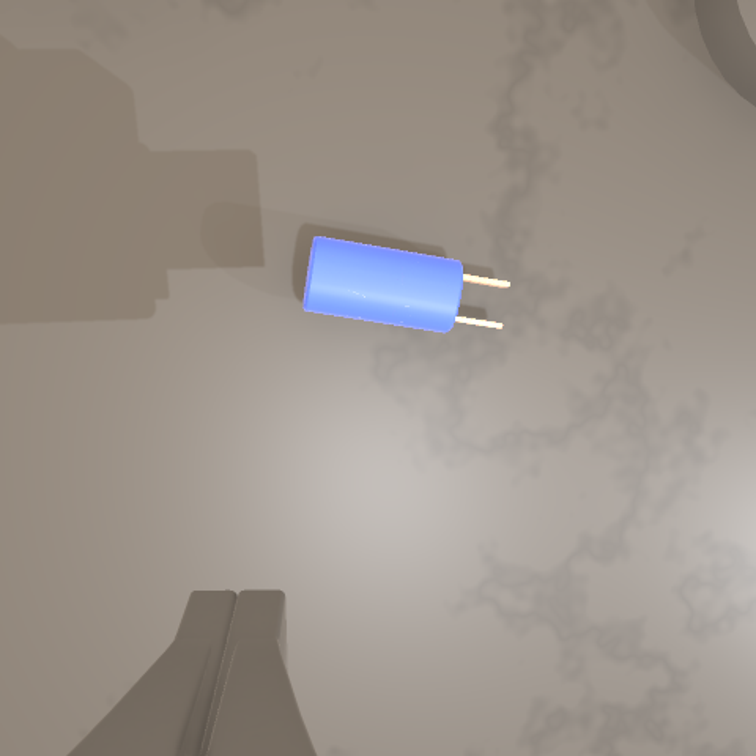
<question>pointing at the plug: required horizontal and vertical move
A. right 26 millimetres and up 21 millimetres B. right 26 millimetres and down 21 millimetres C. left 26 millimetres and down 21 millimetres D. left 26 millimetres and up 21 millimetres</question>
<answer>A. right 26 millimetres and up 21 millimetres</answer>
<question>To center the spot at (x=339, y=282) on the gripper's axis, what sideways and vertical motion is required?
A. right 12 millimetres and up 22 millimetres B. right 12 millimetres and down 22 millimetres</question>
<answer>A. right 12 millimetres and up 22 millimetres</answer>
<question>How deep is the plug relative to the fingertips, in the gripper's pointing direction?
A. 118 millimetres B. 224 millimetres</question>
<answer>A. 118 millimetres</answer>
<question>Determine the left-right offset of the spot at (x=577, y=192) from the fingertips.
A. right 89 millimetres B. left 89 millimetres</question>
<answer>A. right 89 millimetres</answer>
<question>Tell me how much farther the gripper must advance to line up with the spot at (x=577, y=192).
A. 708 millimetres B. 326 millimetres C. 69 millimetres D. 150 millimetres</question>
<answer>D. 150 millimetres</answer>
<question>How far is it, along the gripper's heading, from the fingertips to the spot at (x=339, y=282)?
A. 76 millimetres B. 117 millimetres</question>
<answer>B. 117 millimetres</answer>
